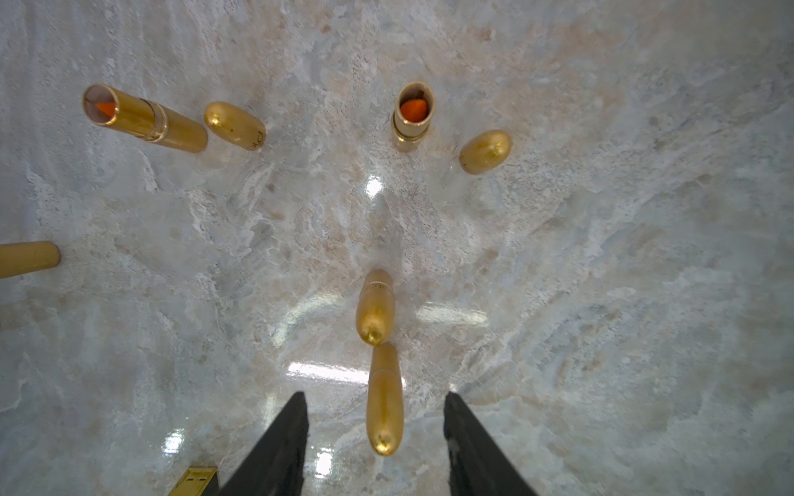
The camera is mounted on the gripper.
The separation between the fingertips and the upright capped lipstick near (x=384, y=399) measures four centimetres.
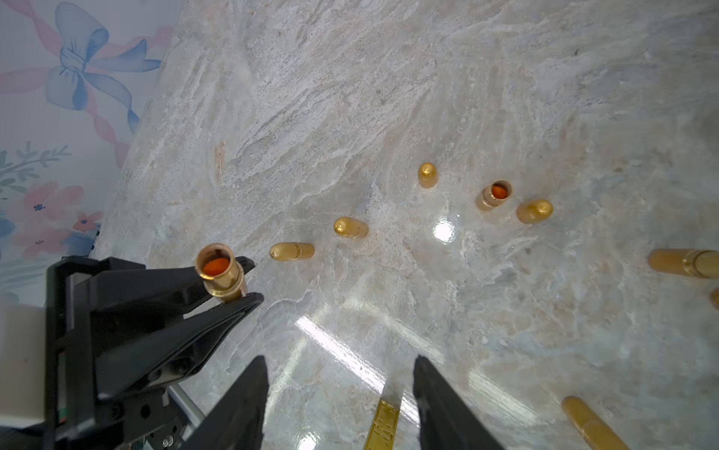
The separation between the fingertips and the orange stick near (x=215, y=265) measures seven centimetres.
